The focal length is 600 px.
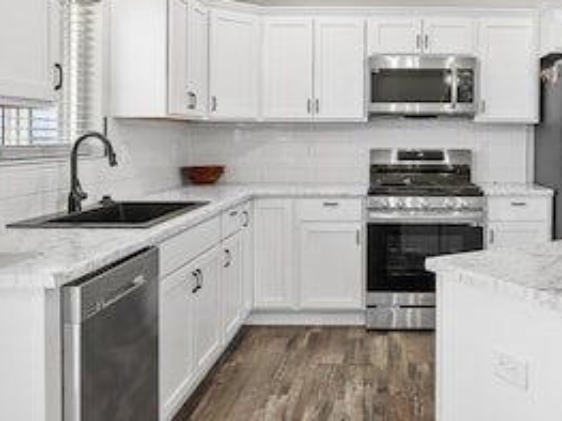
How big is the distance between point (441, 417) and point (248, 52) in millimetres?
3159

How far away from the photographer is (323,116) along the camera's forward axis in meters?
4.39

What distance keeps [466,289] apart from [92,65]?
264 cm

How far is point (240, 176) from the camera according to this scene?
4.86m

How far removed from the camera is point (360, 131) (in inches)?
184

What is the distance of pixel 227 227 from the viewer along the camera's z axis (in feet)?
11.9

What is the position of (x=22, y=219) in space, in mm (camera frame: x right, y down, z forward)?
(-1086, 16, 2883)

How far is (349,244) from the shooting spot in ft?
13.5

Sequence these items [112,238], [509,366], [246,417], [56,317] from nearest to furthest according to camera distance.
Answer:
[509,366]
[56,317]
[112,238]
[246,417]

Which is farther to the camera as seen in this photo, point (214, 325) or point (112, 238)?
point (214, 325)

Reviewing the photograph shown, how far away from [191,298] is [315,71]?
2.05 meters

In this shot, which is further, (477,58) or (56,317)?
(477,58)

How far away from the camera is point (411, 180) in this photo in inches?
177

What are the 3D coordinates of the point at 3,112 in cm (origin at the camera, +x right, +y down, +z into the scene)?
(-118, -45, 287)

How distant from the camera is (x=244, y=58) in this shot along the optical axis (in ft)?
14.2

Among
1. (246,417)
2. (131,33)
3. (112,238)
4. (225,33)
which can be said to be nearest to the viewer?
(112,238)

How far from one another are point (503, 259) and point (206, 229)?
182cm

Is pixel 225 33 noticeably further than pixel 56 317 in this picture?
Yes

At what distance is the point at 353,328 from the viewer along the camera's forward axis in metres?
4.21

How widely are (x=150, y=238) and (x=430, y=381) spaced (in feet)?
5.65

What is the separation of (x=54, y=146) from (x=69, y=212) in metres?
0.37

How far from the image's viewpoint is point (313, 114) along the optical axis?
4397mm

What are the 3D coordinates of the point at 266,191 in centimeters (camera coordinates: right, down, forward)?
(-8, -14, 415)
